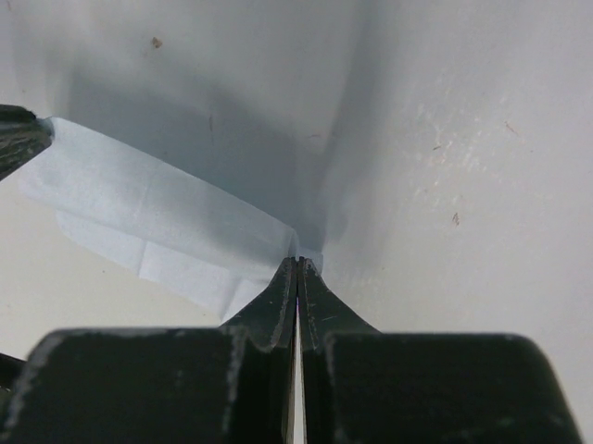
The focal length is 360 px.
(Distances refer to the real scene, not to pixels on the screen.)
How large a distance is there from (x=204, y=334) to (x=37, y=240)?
228mm

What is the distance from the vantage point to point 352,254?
0.17 m

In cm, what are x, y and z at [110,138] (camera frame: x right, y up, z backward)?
(-8.9, 4.0, -16.8)

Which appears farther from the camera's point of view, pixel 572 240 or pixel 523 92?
pixel 572 240

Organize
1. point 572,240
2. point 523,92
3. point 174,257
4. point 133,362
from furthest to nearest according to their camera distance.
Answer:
point 174,257 → point 572,240 → point 523,92 → point 133,362

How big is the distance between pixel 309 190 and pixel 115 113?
0.10 meters

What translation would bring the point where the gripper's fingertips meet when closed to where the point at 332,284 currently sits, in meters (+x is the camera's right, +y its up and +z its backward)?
(0.017, -0.014, -0.035)

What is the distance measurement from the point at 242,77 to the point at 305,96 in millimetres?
27

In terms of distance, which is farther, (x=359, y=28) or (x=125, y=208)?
(x=125, y=208)

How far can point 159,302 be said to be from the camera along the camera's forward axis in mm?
215

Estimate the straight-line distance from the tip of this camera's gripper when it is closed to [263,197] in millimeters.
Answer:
38

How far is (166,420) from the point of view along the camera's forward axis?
30 millimetres

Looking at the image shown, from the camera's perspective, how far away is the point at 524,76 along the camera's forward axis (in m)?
0.12

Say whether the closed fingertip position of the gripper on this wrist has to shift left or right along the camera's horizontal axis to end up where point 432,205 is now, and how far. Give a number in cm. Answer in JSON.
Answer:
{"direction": "right", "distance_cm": 5.7}

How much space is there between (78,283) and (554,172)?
0.837ft

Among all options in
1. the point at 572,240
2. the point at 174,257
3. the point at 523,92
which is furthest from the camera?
the point at 174,257

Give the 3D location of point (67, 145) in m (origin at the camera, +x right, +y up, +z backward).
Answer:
(-0.115, 0.039, -0.176)

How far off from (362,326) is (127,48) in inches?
5.69

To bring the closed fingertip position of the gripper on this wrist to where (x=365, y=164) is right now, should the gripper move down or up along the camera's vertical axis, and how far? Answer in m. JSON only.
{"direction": "up", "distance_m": 0.042}

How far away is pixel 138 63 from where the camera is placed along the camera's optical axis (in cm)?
15.0

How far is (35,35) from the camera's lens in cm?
15.2

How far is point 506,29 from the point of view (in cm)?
12.0

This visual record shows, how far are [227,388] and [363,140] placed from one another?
5.08 inches

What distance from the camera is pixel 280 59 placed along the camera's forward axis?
138 mm

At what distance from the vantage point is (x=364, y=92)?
13.8 cm

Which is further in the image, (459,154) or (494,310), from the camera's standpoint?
(494,310)

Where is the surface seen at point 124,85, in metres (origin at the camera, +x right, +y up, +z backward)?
(-0.076, 0.060, -0.155)
